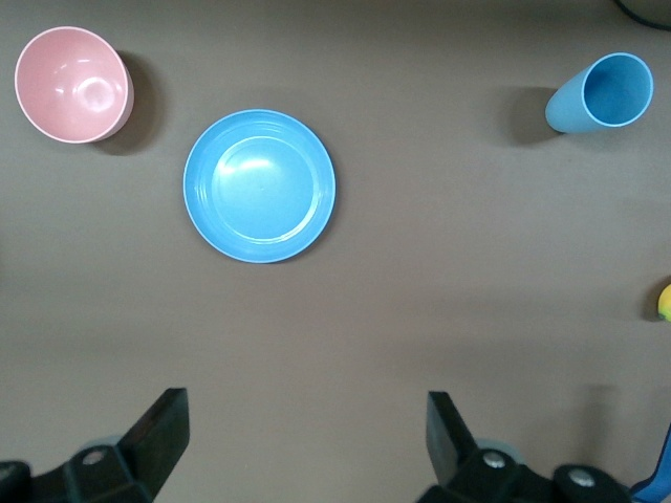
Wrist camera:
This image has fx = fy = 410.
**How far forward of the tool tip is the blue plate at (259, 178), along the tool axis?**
About 39.8 centimetres, forward only.

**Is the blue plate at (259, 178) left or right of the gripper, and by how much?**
9.1 centimetres left, more or less.

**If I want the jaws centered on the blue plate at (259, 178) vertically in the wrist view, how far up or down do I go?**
Roughly 11.5 centimetres up.

